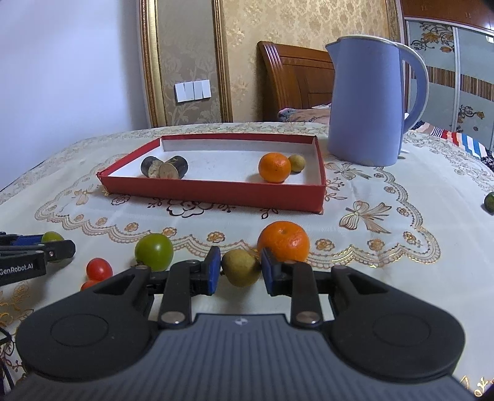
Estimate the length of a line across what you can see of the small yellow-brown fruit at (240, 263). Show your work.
True span ≈ 2.5 cm
Endpoints: (239, 248), (242, 287)
Span in the image = √((242 - 239)² + (287 - 248)²) = 39 px
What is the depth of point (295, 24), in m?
1.190
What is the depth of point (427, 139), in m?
0.522
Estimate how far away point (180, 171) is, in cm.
33.2
